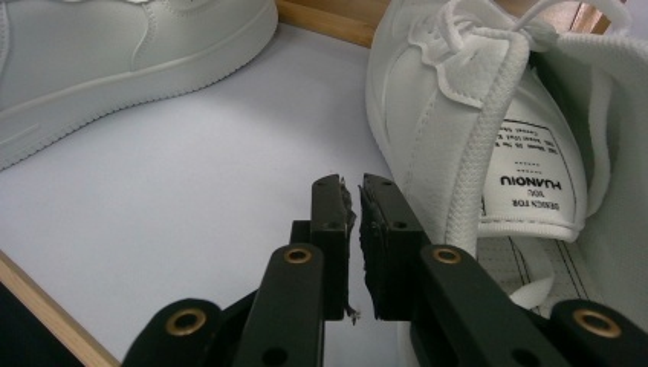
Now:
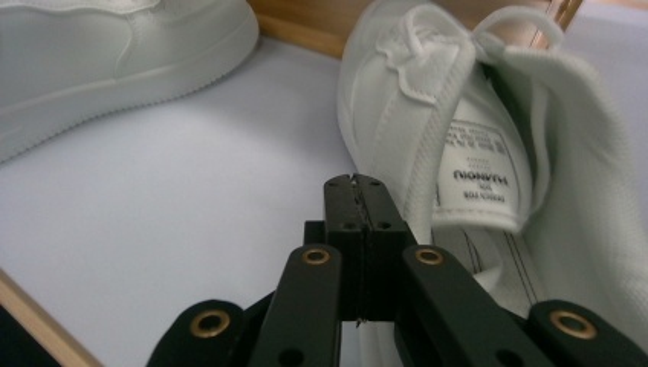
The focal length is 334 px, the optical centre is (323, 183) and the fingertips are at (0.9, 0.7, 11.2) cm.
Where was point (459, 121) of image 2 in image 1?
[504, 120]
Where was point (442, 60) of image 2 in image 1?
[489, 58]
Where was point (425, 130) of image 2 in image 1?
[470, 136]
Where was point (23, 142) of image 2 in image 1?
[41, 140]
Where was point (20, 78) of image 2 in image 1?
[34, 73]
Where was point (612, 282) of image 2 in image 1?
out of view
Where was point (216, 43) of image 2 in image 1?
[236, 31]
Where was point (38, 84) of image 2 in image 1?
[53, 79]
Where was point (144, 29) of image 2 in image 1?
[160, 18]
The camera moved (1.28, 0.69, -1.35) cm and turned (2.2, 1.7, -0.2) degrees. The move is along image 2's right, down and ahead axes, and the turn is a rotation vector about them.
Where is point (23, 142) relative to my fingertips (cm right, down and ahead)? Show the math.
Match in image 1: (41, 140)
Lens distortion: small
With the camera's turn undone = (41, 140) rotated by (-2.2, -1.7, 0.2) degrees = (25, 151)
Shift in y = 151 - 142 = 9 px, too small to triangulate
Depth by eye ≈ 23.4 cm
Right of the camera ≈ -21.3 cm
Down from the camera ≈ -2.8 cm
Offset = (right, down, depth) - fingertips = (-21.3, -2.8, 23.4) - (0.9, 0.7, 11.2) = (-22.2, -3.5, 12.2) cm
Would the fingertips close on that exact spot? no
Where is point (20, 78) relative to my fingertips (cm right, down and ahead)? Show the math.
Match in image 1: (34, 73)
Lens distortion: small
With the camera's turn undone = (34, 73) rotated by (-2.2, -1.7, 0.2) degrees = (20, 83)
Shift in y = 83 - 78 = 5 px, too small to triangulate
Depth by eye ≈ 21.0 cm
Right of the camera = (x - centre x) · depth / focal length = (20 - 323) · 21.0 / 334 = -19.1 cm
Down from the camera = (y - centre y) · depth / focal length = (78 - 183) · 21.0 / 334 = -6.6 cm
Offset = (right, down, depth) - fingertips = (-19.1, -6.6, 21.0) - (0.9, 0.7, 11.2) = (-20.0, -7.3, 9.8) cm
Would the fingertips close on that exact spot? no
